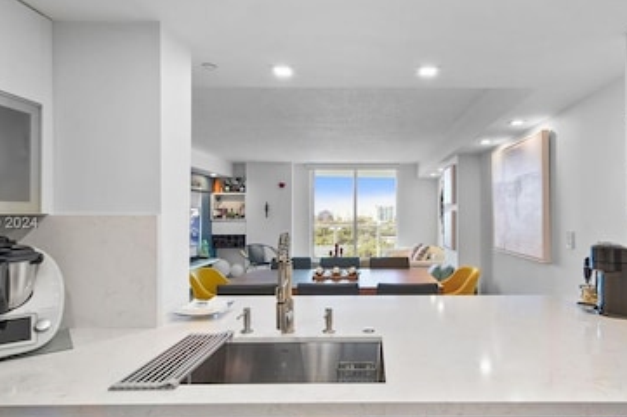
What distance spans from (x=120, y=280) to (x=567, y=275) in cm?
319

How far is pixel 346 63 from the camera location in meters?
2.27

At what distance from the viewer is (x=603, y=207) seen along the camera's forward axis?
2.67 m

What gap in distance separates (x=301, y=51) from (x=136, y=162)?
36.7 inches

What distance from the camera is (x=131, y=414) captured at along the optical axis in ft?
3.51

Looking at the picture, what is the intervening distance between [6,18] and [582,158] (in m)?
3.40

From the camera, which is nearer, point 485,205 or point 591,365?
point 591,365

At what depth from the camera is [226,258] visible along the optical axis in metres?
8.87

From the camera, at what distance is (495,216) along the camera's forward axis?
4856 millimetres

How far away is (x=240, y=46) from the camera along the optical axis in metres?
2.12

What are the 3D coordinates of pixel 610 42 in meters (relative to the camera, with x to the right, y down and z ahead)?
(1.46, -0.81, 1.89)

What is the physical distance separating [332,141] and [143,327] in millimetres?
4685

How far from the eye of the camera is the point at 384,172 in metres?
8.63

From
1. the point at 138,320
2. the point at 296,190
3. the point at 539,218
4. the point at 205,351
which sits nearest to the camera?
the point at 205,351

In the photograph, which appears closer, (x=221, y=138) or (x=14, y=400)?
(x=14, y=400)

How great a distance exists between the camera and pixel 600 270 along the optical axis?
1.70m

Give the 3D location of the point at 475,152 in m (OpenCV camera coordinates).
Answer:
(2.19, -0.74, 5.36)

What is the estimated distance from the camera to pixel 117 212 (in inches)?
75.2

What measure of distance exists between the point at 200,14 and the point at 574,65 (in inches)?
77.3

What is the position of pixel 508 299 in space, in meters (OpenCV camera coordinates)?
(1.07, 0.50, 2.13)

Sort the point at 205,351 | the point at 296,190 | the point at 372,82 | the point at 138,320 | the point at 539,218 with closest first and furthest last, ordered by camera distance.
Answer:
the point at 205,351
the point at 138,320
the point at 372,82
the point at 539,218
the point at 296,190

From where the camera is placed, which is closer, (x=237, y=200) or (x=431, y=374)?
(x=431, y=374)

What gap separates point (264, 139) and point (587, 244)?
4438 mm
